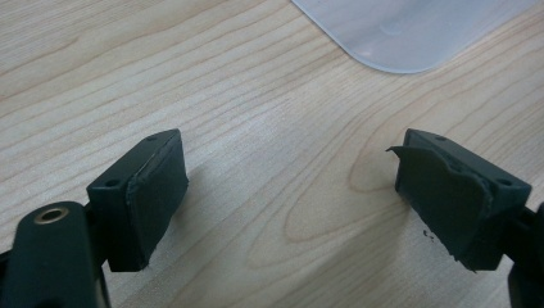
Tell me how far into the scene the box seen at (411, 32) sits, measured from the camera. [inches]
5.3
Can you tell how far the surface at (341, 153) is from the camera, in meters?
0.110
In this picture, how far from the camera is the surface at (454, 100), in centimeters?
12.1
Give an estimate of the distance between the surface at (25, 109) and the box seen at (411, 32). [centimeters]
17.7
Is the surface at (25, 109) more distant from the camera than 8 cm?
Yes.
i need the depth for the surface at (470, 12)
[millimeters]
142
